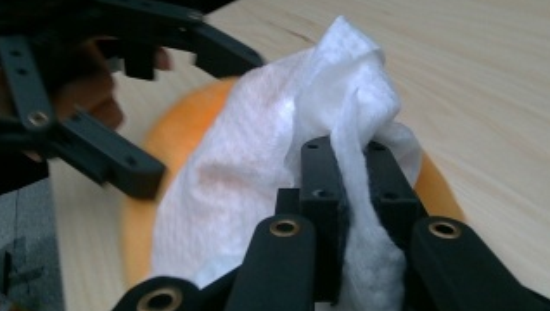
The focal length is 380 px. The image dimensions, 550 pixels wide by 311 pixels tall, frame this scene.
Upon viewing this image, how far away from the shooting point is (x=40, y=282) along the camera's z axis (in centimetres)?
119.6

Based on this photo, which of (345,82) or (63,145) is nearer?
(345,82)

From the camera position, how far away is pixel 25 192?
1.58 metres

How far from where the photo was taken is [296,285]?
0.180ft

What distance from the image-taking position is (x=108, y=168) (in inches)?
5.19

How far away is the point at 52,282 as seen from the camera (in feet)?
3.88

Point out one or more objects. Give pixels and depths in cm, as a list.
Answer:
- cloth (262, 144): 10.6 cm

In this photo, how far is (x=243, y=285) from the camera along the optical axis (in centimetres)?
5.6

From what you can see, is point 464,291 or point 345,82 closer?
point 464,291

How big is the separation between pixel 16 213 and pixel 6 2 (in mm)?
1612

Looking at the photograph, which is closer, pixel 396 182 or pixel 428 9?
pixel 396 182

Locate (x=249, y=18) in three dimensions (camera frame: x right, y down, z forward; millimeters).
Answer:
(-30, -170, 459)

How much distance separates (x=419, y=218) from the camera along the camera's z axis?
7.4 cm

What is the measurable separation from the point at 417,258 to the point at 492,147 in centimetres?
17.8

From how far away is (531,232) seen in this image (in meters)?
0.17

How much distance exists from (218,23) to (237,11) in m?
0.03

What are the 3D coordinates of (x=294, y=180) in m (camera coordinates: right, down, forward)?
(0.005, 0.007, 0.099)

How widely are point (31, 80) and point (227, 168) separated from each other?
3.71 inches
